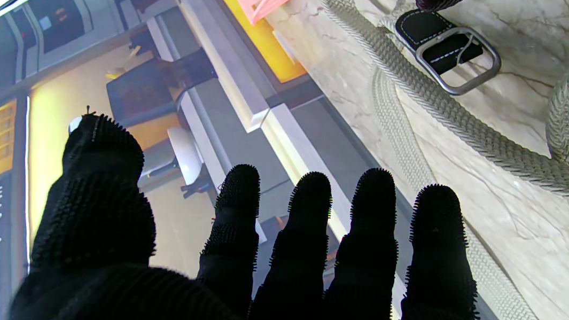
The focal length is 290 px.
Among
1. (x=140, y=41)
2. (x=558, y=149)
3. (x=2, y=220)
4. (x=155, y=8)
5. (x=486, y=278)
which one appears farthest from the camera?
(x=155, y=8)

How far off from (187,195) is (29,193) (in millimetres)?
343

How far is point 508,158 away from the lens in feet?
0.477

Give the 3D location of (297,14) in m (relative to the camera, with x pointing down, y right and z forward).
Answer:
(-0.250, 0.022, 0.504)

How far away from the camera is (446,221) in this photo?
10.8 cm

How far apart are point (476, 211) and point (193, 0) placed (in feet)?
2.813

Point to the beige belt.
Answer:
(480, 137)

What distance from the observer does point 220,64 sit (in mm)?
692

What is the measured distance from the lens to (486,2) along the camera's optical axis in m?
0.180

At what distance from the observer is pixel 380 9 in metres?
0.282

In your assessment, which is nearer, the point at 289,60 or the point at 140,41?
the point at 289,60

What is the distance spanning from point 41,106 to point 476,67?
0.891m

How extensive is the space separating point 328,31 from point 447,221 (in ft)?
1.242

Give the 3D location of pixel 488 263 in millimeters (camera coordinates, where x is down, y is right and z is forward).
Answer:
(116, 228, 327)

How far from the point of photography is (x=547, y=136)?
0.569 feet

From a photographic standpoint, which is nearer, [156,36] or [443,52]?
[443,52]

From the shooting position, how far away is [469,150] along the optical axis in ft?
0.893

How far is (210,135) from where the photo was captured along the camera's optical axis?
599 mm
